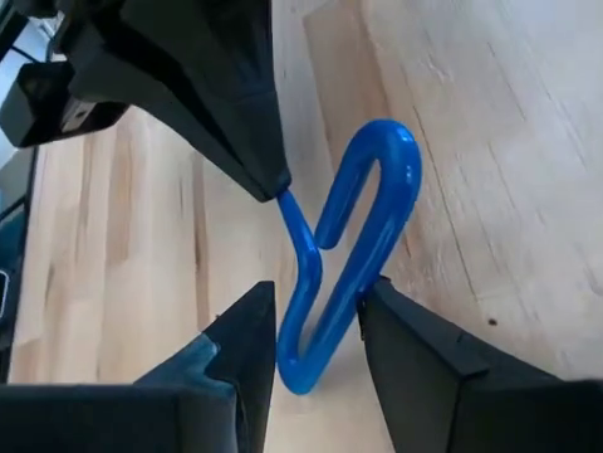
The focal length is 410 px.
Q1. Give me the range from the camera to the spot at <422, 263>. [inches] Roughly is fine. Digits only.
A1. 6

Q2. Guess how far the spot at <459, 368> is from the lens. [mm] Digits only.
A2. 62

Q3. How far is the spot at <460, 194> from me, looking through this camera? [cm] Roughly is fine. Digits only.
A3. 14

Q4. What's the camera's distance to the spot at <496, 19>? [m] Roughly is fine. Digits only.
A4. 0.15

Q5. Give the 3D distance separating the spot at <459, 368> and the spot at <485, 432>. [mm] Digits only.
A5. 11

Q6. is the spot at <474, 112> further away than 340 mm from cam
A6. No

